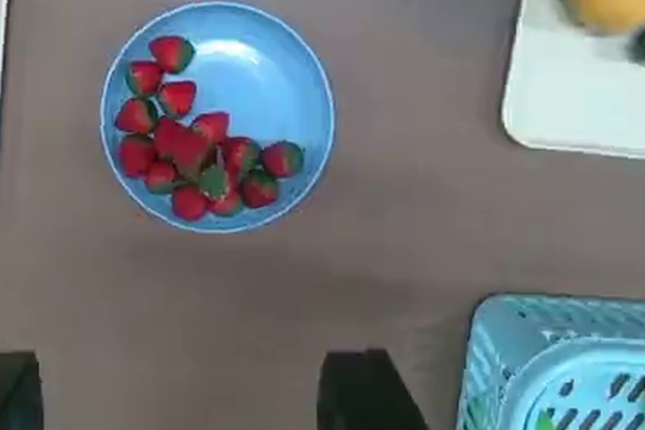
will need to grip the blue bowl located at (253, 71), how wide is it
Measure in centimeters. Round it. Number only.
20
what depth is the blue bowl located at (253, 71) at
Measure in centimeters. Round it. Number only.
57
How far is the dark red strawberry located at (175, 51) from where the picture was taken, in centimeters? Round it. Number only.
54
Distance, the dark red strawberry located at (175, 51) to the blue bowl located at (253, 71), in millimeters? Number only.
72
